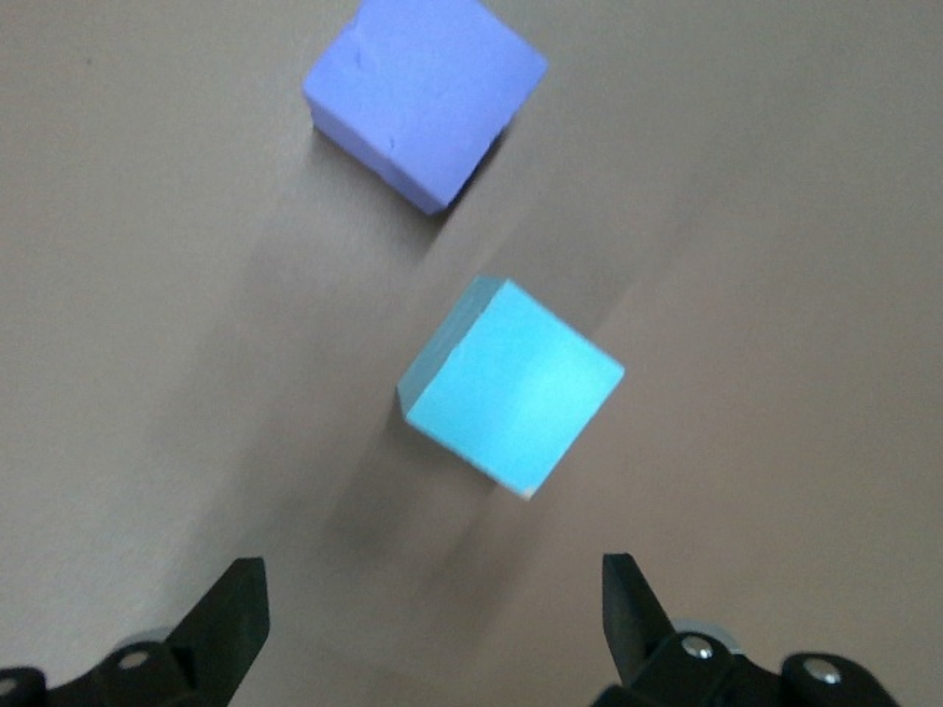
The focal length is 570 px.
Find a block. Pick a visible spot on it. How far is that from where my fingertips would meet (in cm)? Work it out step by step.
Where the fingertips would meet: pixel (436, 563), depth ≈ 16.4 cm
Block: pixel (423, 80), depth ≈ 18.4 cm
Forward = object depth − fingertip depth = 18.4 − 16.4 = 2.0 cm
Right of the fingertips ≈ -0.6 cm
Down from the fingertips ≈ -14.9 cm
Total distance = √(forward² + right² + down²) = √(2.0² + (-0.6)² + (-14.9)²) = 15.0 cm
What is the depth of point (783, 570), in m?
0.315
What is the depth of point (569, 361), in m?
0.210
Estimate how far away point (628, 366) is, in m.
0.277
